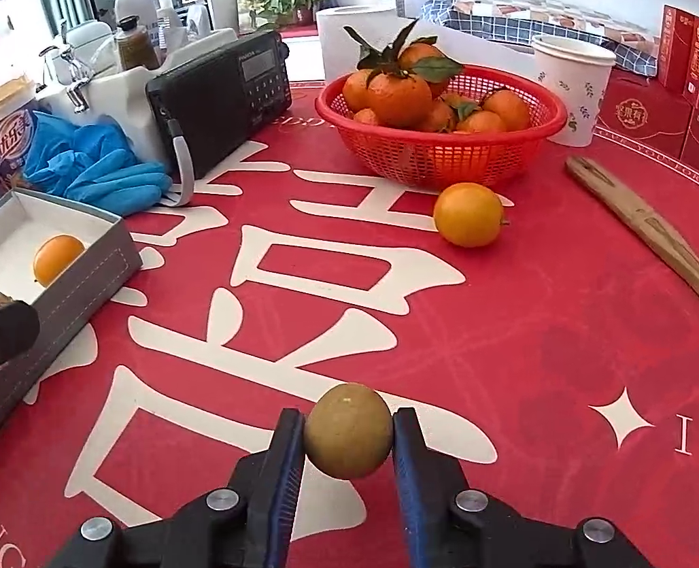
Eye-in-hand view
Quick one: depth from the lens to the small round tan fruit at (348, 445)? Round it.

Looks like 10 cm.

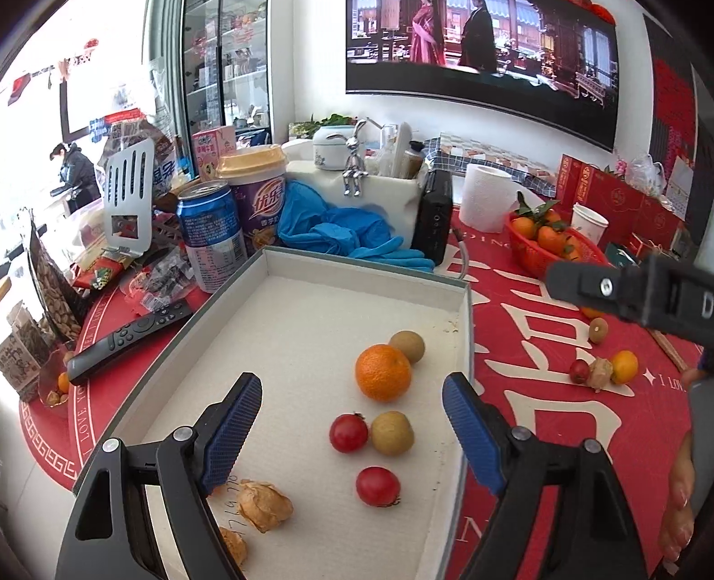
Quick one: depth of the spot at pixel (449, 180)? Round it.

Looks like 34 cm.

